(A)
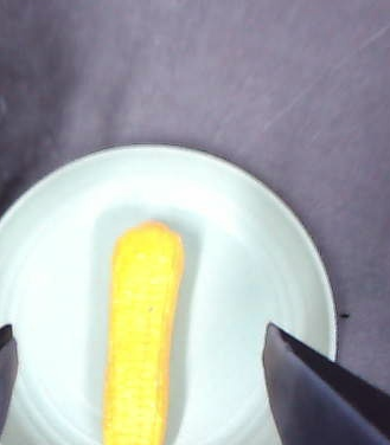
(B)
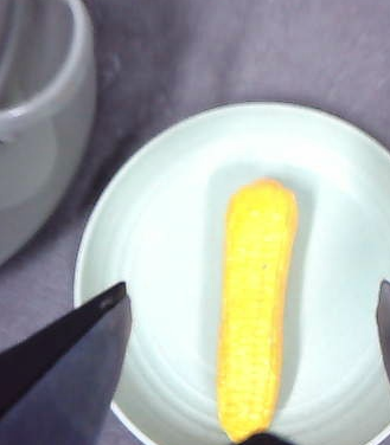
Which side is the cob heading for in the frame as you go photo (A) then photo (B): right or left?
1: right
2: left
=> 1
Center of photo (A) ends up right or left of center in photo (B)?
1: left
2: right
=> 2
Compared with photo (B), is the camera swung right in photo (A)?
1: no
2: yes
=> 2
